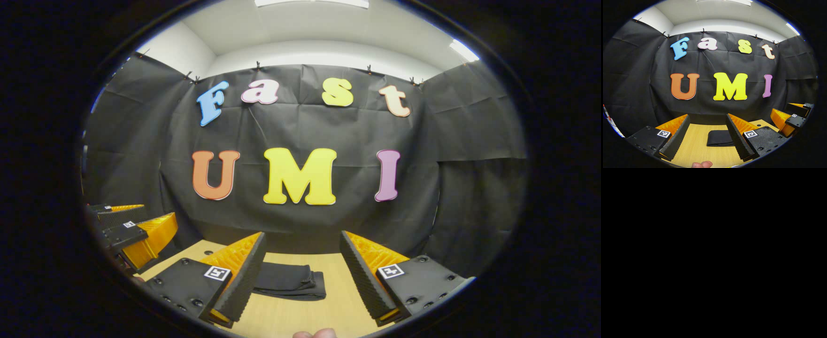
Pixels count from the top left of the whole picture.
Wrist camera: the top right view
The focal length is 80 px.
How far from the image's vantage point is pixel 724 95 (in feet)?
1.92

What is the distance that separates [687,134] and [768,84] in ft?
3.21

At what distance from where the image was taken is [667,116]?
0.54 metres

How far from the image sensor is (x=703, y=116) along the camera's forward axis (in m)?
0.57

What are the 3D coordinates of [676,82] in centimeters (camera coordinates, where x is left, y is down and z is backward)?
(31.7, -1.3, -55.3)

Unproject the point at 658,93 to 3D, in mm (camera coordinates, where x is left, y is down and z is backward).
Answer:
(512, 98, -532)

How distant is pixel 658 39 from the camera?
1.773ft

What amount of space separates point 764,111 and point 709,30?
114.3cm

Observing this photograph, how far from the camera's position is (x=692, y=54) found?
0.57 m

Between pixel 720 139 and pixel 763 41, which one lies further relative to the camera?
pixel 763 41

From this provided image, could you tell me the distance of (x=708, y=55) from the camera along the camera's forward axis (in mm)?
576

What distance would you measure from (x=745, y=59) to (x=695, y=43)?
48.4 cm

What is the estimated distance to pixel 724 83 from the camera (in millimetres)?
579

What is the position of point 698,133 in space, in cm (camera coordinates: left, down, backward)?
(14.5, 53.9, -55.0)

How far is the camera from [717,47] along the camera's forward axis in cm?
58.5

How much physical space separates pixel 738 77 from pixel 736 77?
0.02 metres

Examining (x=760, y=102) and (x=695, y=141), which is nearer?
(x=695, y=141)

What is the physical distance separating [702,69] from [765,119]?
0.90 meters

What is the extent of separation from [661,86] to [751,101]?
2.669ft

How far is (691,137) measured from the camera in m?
0.52
